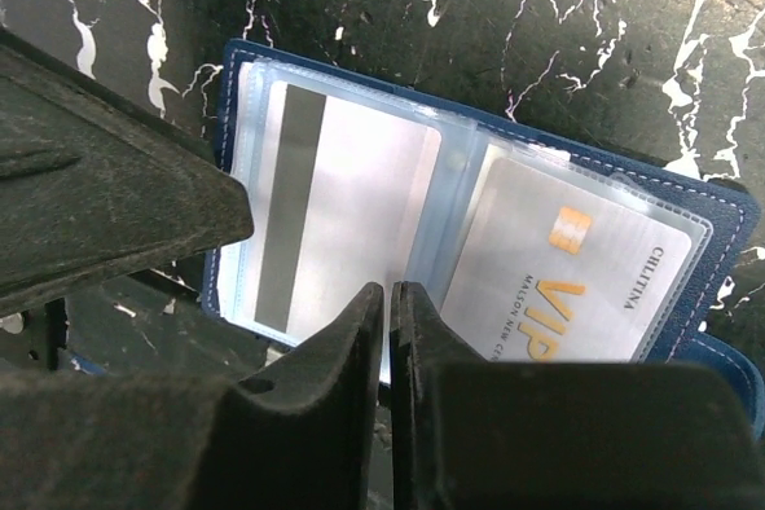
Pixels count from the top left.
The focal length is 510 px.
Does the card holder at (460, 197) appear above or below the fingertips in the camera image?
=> Above.
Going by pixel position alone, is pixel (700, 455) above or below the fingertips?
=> Below.
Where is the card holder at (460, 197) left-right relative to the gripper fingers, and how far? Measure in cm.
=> Right 2 centimetres.
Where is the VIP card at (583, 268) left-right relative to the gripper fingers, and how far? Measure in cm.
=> Right 5 centimetres.
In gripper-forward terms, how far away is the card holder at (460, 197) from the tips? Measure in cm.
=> About 2 centimetres.
